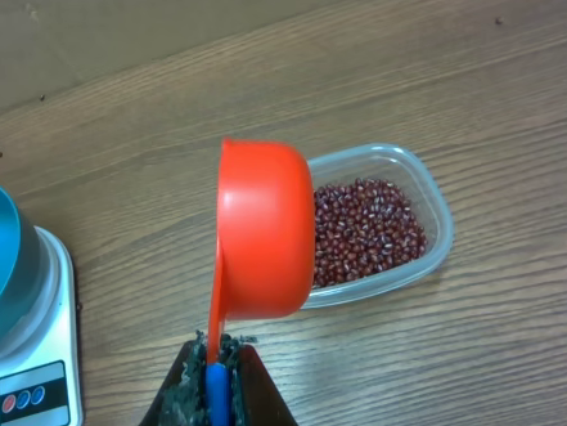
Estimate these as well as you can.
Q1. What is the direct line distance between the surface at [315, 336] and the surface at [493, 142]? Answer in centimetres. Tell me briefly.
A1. I'd say 25.9 centimetres.

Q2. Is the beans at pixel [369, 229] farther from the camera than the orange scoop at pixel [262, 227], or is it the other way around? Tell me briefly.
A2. That would be the beans.

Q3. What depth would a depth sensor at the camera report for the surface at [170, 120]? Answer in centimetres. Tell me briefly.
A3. 49.6 centimetres, roughly.

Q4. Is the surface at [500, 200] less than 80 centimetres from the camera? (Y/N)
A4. Y

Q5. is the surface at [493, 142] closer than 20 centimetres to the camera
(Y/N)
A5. N

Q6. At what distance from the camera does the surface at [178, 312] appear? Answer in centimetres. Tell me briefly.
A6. Roughly 38.7 centimetres.

